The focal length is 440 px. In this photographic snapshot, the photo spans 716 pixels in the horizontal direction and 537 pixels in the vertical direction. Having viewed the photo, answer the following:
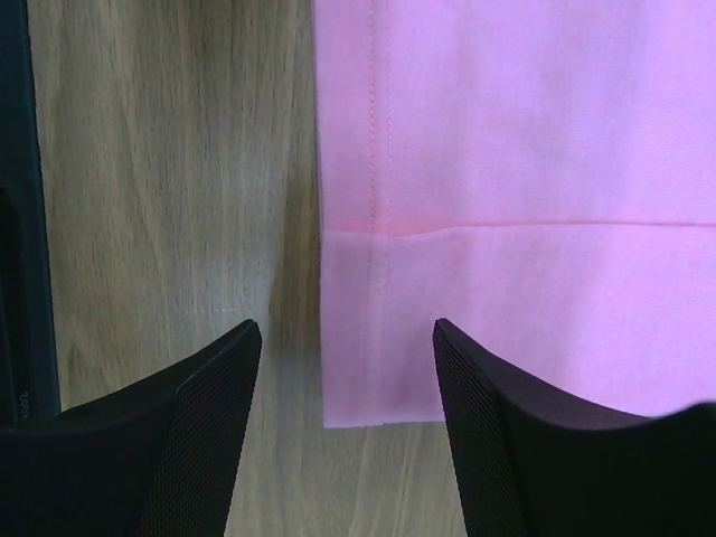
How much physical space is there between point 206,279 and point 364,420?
0.08 m

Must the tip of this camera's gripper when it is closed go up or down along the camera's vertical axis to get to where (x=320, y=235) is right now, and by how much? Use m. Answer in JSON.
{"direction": "up", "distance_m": 0.032}

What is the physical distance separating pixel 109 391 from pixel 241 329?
0.254 ft

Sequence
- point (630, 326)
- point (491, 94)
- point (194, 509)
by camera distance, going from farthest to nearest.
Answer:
point (630, 326) → point (491, 94) → point (194, 509)

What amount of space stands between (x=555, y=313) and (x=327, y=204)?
0.298ft

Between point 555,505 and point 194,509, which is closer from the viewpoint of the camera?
point 555,505

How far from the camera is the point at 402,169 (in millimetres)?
145

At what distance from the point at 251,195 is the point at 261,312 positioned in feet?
0.14

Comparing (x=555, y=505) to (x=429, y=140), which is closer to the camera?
(x=555, y=505)

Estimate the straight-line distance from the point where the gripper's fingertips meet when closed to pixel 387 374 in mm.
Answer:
30

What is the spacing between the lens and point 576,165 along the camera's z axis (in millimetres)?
144

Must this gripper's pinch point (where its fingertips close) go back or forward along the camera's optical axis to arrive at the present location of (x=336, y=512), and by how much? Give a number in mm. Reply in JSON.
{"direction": "forward", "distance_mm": 39}

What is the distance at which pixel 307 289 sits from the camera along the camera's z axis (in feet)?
0.52

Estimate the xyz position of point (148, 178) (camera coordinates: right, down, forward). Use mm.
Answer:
(-71, -31, 147)

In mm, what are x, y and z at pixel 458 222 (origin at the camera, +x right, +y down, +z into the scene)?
(33, -17, 150)

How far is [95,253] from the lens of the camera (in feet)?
0.51

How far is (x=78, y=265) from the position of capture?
6.17 inches

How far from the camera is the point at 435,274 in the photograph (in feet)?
0.51

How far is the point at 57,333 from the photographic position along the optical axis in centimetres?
16.5

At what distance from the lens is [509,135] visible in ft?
0.46

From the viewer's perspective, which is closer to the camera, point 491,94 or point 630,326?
point 491,94

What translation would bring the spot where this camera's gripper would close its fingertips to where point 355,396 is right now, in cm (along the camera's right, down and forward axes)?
(0.3, 2.9, 2.1)

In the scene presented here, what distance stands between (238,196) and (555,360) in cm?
12.9

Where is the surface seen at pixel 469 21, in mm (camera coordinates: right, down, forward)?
(33, -75, 131)

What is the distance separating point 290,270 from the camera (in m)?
0.16

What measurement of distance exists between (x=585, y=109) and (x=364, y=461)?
152mm

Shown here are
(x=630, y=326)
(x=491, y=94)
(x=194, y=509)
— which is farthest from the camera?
(x=630, y=326)
